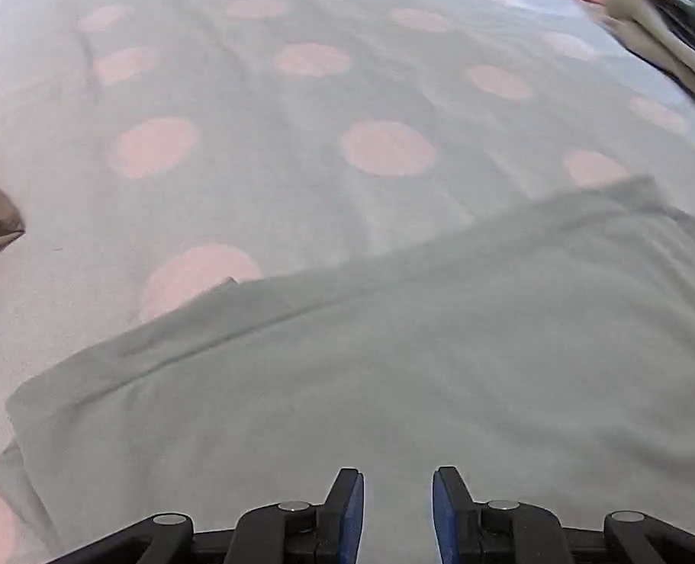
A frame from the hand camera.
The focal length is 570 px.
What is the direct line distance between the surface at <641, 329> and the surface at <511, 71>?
0.335 meters.
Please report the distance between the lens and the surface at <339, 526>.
0.101 meters.
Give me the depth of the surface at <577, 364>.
0.311 meters.
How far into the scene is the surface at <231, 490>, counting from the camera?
0.232 meters.
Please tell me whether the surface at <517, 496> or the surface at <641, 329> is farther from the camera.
The surface at <641, 329>.
